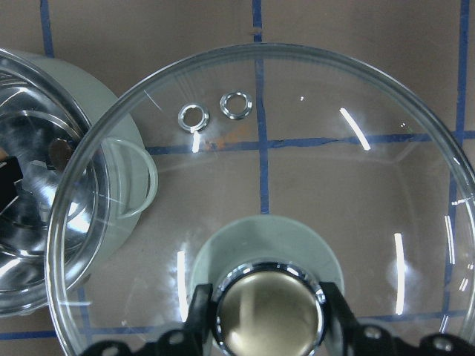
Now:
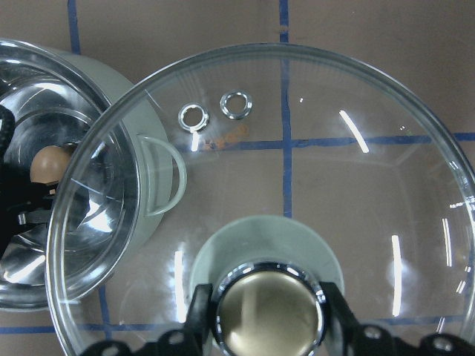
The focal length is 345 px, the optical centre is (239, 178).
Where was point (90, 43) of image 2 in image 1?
[64, 46]
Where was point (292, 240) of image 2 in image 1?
moved
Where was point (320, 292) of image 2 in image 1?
moved
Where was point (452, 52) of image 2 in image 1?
[422, 52]
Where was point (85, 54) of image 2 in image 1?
[59, 57]
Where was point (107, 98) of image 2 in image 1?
[77, 101]
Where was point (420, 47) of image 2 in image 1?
[391, 48]
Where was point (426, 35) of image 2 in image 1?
[397, 36]
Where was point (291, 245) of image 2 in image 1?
moved
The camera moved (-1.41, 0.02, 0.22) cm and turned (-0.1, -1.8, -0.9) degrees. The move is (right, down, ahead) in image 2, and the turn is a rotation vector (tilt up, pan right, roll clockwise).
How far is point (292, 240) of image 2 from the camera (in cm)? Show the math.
In image 1: it moved, so can't triangulate
Depth ≈ 15.5 cm
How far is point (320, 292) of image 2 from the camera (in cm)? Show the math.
In image 1: it moved, so can't triangulate
Depth ≈ 13.3 cm
